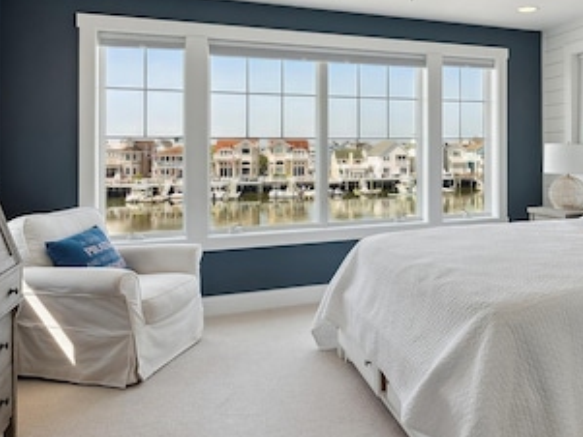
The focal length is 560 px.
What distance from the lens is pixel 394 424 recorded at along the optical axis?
2611 millimetres

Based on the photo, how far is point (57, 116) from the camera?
4.27 m

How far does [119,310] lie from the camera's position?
3214 millimetres

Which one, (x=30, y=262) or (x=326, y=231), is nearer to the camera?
(x=30, y=262)

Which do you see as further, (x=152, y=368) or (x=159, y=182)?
(x=159, y=182)

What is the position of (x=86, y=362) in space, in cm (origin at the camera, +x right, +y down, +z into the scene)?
(-103, 73, 332)

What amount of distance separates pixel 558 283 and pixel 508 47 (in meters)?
3.52

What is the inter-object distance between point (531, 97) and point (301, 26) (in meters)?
2.30

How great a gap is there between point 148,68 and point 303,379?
2586mm

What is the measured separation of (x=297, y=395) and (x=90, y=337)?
1.14m

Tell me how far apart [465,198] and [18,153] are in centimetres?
356

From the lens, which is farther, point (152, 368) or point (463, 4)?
point (463, 4)

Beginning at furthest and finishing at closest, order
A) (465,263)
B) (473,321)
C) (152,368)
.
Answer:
(152,368) > (465,263) > (473,321)

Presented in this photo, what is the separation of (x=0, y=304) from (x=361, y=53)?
3.15m

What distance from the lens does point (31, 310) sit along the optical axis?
11.1 feet

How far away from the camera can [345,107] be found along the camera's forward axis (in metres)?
4.68

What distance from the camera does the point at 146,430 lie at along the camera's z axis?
2.79m

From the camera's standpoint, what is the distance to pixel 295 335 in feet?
12.8

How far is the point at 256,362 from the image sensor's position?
3.48m

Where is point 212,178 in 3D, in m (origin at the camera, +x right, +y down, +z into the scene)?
(-0.58, -0.33, 4.57)

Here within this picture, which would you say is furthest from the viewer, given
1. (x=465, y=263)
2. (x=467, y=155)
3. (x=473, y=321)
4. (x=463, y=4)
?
(x=467, y=155)

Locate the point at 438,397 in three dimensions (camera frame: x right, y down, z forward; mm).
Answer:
(514, 609, 1930)

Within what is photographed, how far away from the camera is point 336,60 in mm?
4565
